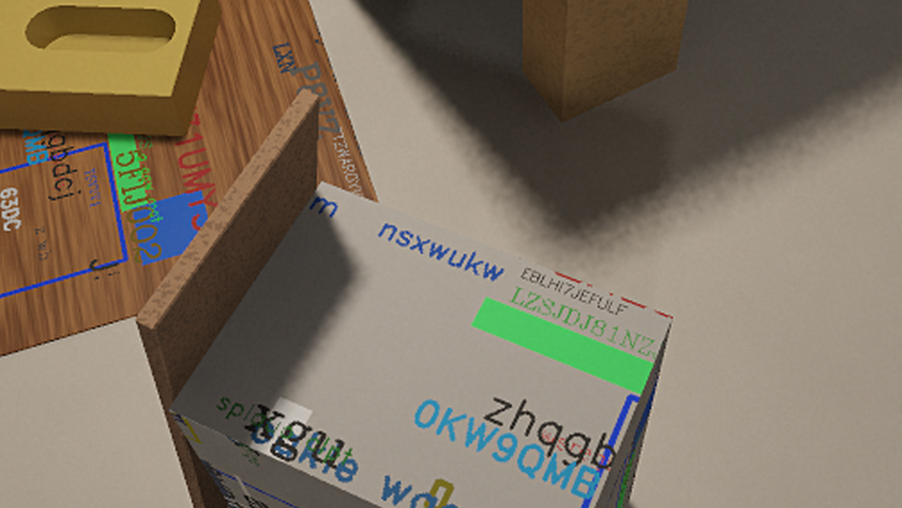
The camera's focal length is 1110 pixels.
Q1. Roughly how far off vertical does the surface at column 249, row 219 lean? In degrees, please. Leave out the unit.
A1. 11

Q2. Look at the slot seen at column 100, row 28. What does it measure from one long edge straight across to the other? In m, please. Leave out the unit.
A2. 0.027

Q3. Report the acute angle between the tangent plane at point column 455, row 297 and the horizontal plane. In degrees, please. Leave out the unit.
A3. 0

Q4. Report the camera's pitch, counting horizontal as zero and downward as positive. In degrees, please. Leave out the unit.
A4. 59

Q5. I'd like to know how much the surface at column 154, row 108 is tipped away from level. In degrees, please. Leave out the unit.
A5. 90

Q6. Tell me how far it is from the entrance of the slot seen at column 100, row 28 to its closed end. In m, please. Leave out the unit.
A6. 0.019

